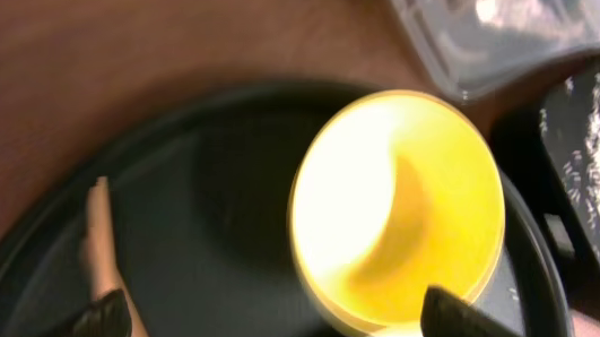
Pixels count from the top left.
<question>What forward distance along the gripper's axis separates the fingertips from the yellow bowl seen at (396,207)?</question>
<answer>0.130 m.</answer>
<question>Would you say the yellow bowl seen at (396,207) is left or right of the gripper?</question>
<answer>Right.</answer>
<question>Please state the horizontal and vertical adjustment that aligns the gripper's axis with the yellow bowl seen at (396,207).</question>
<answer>Right: 0.075 m, down: 0.047 m.</answer>
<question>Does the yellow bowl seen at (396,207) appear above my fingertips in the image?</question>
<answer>Yes.</answer>
